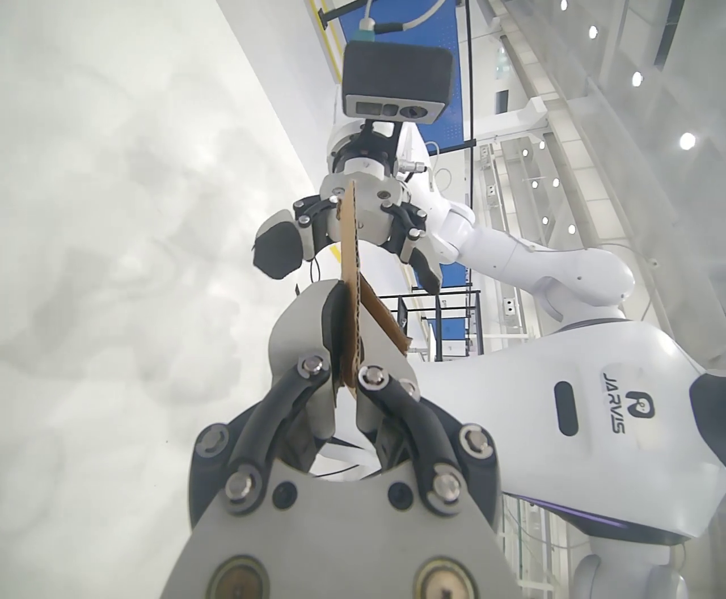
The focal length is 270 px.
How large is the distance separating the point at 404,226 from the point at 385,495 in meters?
0.20

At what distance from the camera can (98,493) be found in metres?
0.22

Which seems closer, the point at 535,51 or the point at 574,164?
the point at 574,164

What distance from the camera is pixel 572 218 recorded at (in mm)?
4273

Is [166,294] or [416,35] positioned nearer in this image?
[166,294]

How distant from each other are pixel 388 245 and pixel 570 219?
561.9 cm

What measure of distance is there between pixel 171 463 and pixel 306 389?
323 millimetres

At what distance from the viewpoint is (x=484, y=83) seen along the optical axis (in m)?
4.55

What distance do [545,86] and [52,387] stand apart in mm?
6731

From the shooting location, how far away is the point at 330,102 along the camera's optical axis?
7.521ft

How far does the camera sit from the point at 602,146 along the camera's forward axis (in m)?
3.72

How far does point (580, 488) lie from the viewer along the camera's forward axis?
12.17 inches

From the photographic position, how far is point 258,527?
0.169ft

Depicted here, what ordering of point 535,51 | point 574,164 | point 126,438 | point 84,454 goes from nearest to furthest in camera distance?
point 84,454
point 126,438
point 574,164
point 535,51

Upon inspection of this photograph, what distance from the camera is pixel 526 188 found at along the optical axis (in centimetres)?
495.0

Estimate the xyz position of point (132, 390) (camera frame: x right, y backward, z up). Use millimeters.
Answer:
(-216, -264, -86)

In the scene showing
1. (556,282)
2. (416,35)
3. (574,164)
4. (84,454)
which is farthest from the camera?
(574,164)

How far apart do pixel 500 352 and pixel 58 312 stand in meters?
0.58

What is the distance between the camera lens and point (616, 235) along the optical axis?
3.64 m

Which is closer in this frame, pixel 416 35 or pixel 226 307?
pixel 226 307

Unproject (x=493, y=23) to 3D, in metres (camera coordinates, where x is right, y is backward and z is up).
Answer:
(2.473, -4.150, 4.731)

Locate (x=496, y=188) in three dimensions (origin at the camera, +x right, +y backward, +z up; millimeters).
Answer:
(2903, -5167, 2259)

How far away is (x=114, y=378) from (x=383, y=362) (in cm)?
28.5
